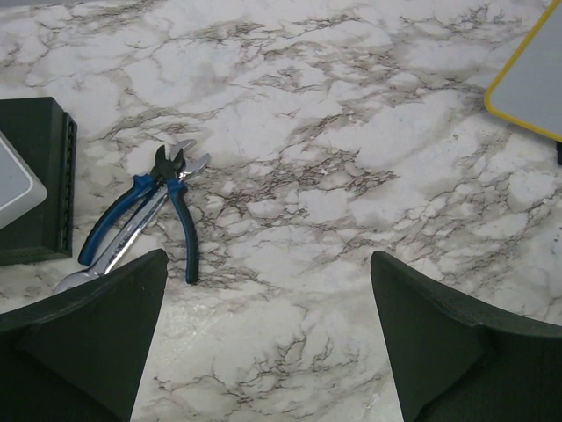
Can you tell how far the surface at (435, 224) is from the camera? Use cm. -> Relative to the camera, the surface at (435, 224) sits at a depth of 39.9 cm.
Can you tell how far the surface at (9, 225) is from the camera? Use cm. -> Relative to the camera, the surface at (9, 225) sits at a depth of 30.3 cm.
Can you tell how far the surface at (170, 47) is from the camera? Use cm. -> Relative to the camera, the surface at (170, 47) sits at a depth of 44.9 cm.
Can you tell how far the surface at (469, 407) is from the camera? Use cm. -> Relative to the camera, the surface at (469, 407) sits at a depth of 7.3 cm.
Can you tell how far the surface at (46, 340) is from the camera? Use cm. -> Relative to the camera, the surface at (46, 340) sits at a depth of 7.4 cm.
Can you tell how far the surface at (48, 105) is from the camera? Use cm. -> Relative to the camera, the surface at (48, 105) sits at a depth of 34.6 cm.
